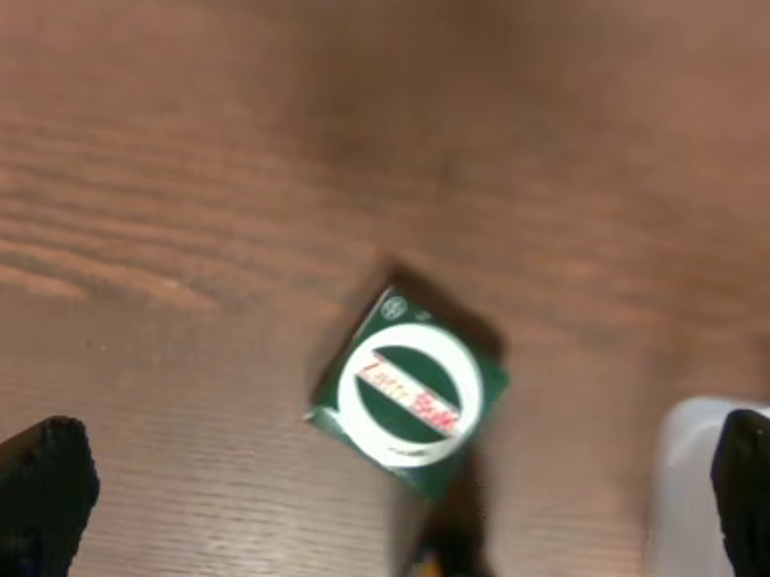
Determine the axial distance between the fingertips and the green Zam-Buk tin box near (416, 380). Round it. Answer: 13 cm.
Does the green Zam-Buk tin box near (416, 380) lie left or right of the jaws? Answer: Right.
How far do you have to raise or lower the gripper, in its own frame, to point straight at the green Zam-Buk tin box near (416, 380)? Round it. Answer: 10 cm down.
